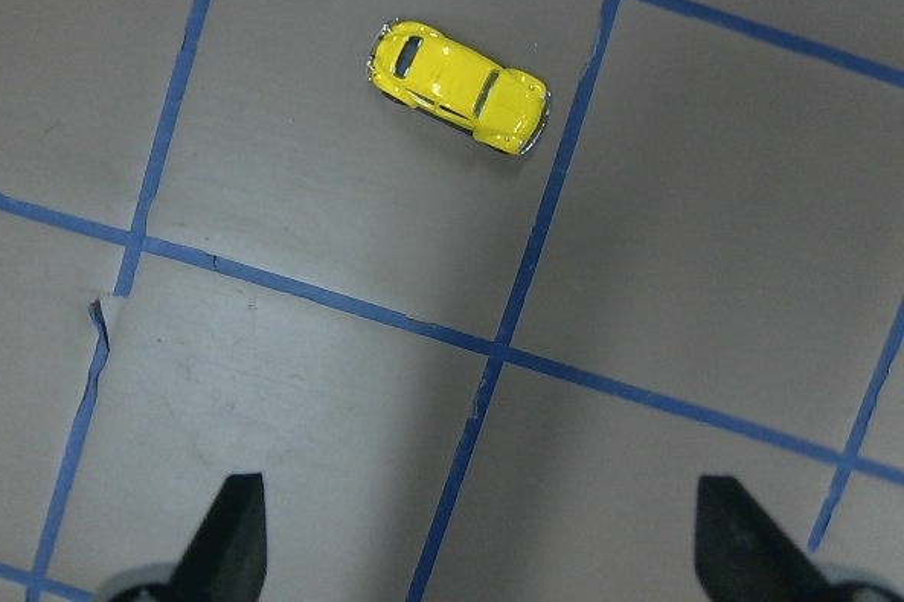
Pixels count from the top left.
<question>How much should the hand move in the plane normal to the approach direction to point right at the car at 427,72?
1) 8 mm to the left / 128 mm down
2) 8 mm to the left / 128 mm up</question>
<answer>2</answer>
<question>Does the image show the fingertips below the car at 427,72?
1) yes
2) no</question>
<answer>1</answer>
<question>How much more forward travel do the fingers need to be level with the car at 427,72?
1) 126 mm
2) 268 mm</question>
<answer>2</answer>
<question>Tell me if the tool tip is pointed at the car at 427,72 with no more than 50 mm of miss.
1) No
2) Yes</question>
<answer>1</answer>
